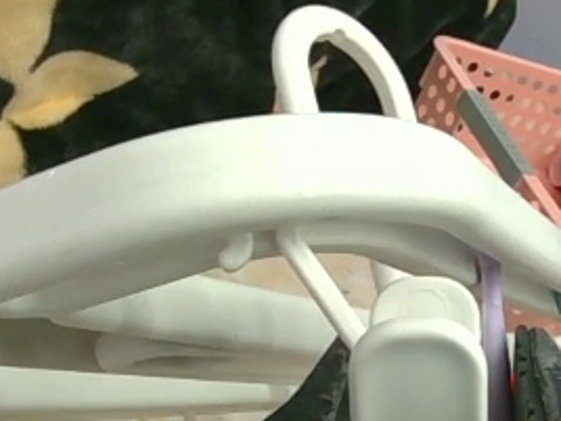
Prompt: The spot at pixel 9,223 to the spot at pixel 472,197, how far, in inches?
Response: 2.3 inches

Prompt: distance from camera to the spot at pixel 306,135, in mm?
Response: 111 millimetres

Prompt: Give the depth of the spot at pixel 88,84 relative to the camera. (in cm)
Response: 42.8 centimetres

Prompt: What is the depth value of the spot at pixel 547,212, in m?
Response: 0.461 metres

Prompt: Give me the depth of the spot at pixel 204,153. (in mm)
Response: 111 millimetres

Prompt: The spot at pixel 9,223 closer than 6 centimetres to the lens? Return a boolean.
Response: False

